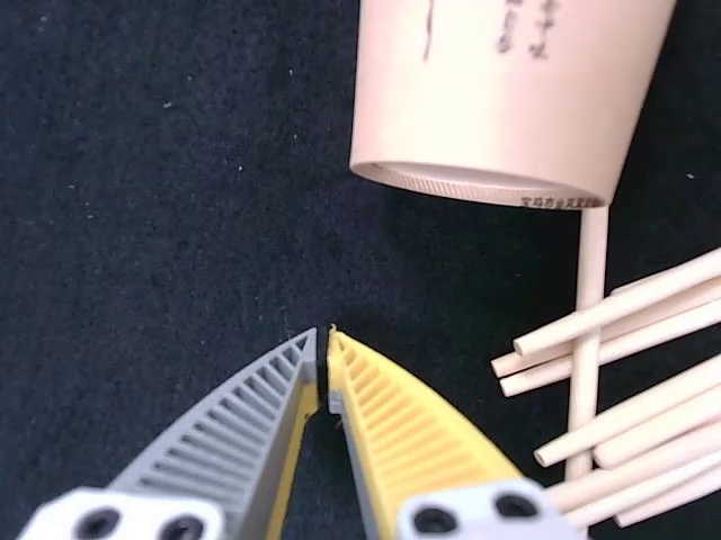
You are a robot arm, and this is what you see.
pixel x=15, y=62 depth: 6.9 inches
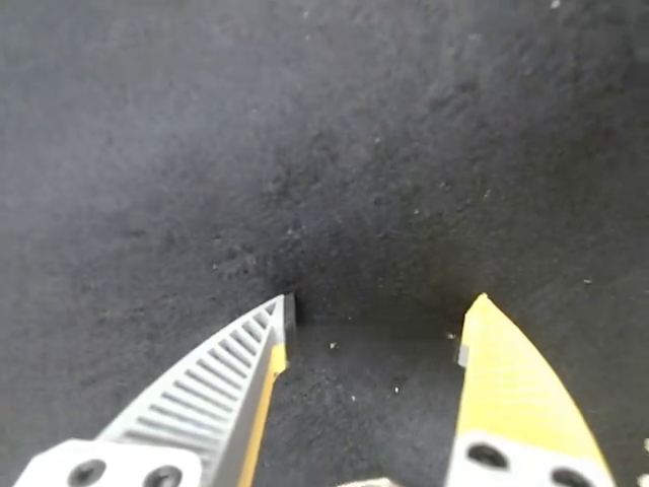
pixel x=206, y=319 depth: 6.0 inches
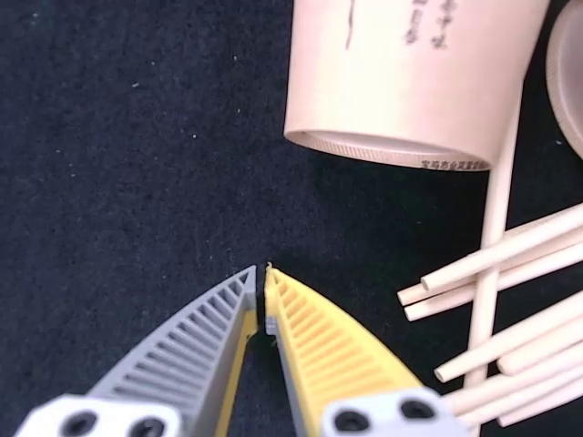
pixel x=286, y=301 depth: 4.8 inches
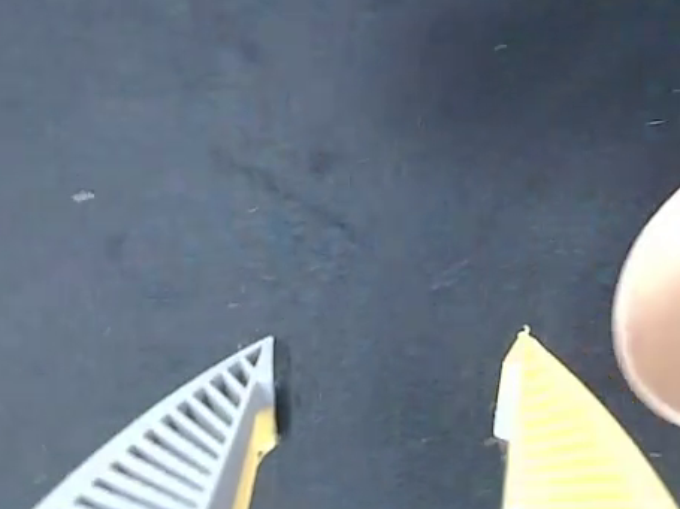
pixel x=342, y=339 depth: 9.2 inches
